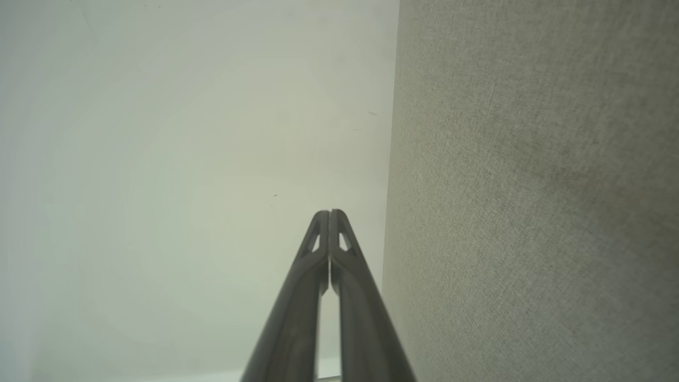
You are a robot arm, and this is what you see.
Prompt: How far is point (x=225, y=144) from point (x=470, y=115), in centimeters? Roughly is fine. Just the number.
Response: 40

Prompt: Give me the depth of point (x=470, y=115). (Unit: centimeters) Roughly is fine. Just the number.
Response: 19

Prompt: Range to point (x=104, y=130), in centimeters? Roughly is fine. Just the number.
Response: 43

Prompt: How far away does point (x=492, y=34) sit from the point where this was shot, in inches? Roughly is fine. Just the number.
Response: 6

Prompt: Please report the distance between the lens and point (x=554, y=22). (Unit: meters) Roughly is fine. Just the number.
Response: 0.12

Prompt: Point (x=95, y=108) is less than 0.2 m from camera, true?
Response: No

